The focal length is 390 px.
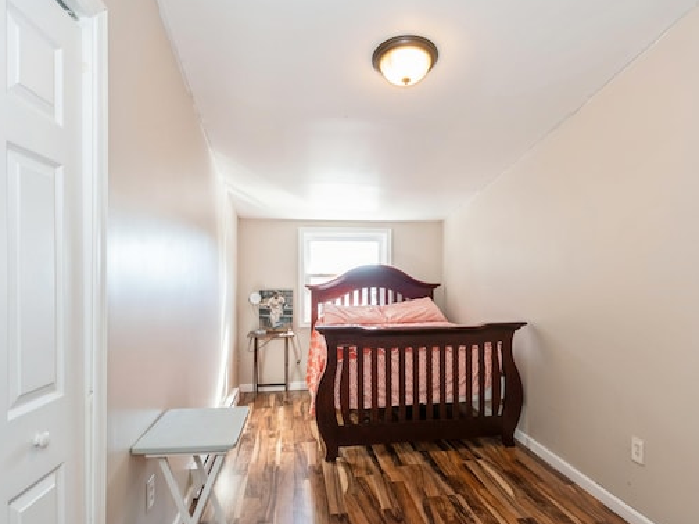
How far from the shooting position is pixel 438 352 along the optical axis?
2.84 m

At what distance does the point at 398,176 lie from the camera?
3386 mm

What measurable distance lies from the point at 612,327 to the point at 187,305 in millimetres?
2312

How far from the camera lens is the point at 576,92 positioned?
2.21m

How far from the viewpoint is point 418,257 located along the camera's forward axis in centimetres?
489

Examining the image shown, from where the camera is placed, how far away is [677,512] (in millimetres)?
1665

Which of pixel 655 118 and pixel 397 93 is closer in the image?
pixel 655 118

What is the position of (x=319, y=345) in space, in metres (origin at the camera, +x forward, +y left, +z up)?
(3.38, 0.26, -0.73)

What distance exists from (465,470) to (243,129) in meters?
2.66

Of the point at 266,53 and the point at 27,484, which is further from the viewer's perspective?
the point at 266,53

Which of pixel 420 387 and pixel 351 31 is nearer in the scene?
pixel 351 31

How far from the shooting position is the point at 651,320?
5.97ft

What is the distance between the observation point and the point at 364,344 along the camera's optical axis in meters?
2.73

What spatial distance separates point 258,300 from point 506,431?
9.50 ft

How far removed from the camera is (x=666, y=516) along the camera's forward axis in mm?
1711

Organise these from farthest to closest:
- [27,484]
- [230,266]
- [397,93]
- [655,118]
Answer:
[230,266]
[397,93]
[655,118]
[27,484]

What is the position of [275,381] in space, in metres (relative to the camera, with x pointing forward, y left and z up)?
(4.56, 0.86, -1.41)

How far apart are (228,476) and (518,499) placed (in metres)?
1.72

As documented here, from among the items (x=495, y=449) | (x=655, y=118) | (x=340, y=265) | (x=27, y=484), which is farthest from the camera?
(x=340, y=265)

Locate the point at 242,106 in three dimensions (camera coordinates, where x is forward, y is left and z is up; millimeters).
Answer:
(2385, 645, 940)

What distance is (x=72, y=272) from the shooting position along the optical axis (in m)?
1.07

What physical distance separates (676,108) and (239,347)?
421cm

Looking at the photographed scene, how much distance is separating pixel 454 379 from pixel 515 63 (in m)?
2.04
